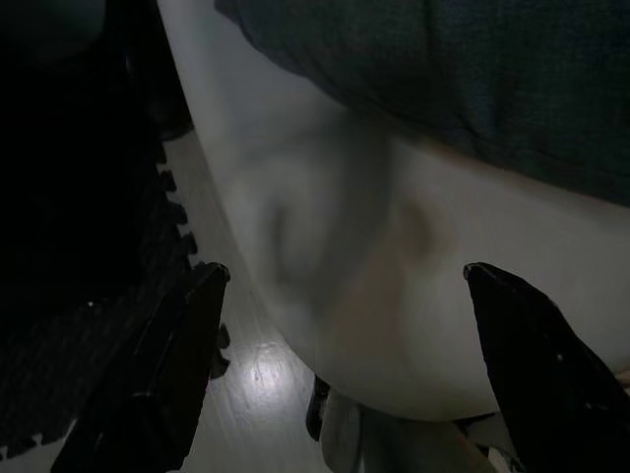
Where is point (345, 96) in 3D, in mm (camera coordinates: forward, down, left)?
(234, -81, -16)

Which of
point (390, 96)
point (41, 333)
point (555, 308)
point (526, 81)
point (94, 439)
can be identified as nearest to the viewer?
point (94, 439)

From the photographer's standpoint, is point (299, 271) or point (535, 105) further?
point (299, 271)

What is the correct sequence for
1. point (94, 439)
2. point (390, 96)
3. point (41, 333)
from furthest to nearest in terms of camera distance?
point (41, 333) > point (390, 96) > point (94, 439)

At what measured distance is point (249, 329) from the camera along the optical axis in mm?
645

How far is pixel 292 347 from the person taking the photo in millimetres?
242

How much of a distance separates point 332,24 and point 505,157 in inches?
3.94

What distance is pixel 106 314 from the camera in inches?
23.86

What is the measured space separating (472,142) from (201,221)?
53.9 cm

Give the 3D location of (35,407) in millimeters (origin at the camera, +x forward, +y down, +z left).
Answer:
(576, 248, 407)

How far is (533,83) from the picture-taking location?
13.6cm

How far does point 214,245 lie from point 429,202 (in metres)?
0.469

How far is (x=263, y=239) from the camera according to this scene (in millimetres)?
240

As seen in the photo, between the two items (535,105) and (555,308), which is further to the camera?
(535,105)

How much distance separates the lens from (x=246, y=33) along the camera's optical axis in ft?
0.826

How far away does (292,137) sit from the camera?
0.251 m

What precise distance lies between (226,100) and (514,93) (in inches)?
6.77

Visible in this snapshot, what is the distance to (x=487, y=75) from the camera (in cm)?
14.4

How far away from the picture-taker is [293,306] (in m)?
0.238

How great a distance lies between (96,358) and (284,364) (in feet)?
0.927

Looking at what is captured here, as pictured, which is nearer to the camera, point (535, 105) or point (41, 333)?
point (535, 105)

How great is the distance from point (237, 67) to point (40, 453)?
0.643m

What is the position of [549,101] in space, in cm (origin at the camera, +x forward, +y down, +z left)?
(13.6, -4.6, -7.9)
